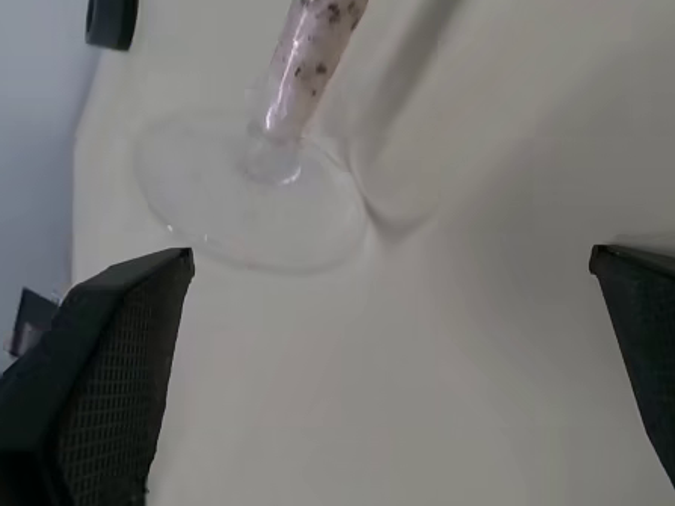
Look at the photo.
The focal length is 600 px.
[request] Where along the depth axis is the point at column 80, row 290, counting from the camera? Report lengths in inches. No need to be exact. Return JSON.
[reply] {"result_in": 3}
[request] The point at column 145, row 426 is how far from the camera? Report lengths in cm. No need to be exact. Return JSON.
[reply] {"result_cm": 8}
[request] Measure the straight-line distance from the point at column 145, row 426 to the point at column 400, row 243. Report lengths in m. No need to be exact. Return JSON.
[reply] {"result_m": 0.12}
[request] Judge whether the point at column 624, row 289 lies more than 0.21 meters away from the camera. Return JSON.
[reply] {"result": false}
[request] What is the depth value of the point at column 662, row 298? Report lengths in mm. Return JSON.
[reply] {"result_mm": 83}
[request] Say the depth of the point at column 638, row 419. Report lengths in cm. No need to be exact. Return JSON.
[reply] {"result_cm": 10}
